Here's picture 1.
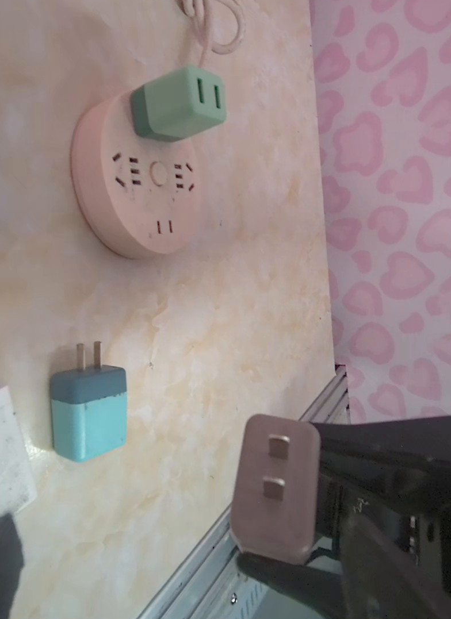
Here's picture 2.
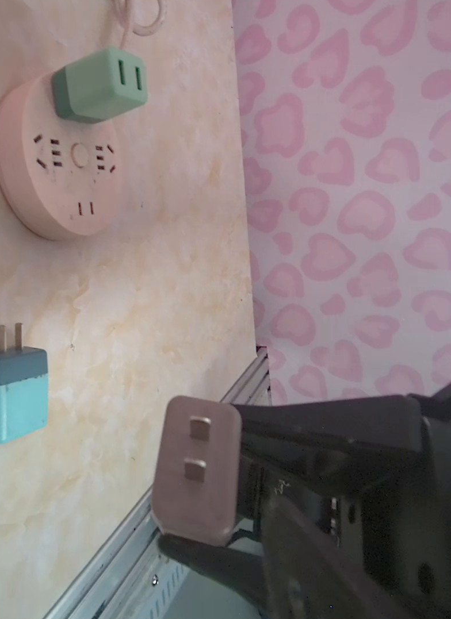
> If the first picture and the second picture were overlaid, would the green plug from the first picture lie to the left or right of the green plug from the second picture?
right
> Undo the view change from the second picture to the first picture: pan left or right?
right
